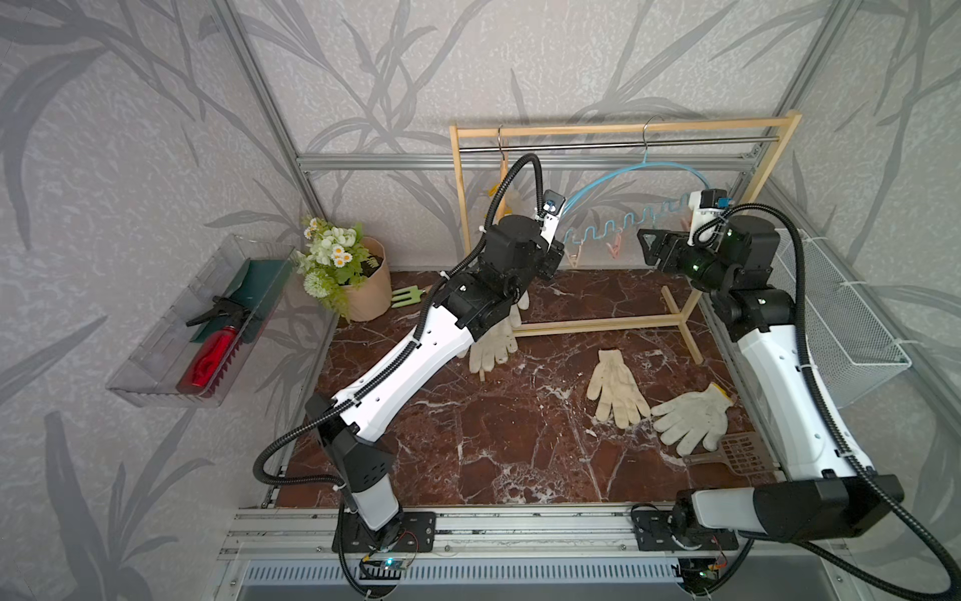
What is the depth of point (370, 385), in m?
0.433
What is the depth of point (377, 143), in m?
0.940
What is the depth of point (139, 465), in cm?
58.1
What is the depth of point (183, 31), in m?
0.651
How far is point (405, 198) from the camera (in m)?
1.065
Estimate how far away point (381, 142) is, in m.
0.940
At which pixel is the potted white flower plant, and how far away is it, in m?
(349, 269), 0.888 m
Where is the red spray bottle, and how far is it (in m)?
(212, 355), 0.608 m
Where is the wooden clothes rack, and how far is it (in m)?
(792, 118), 0.638 m
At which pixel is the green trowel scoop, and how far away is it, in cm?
(252, 291), 73.9 cm
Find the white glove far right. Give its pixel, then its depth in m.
(686, 418), 0.906 m
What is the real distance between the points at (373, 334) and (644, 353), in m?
0.774
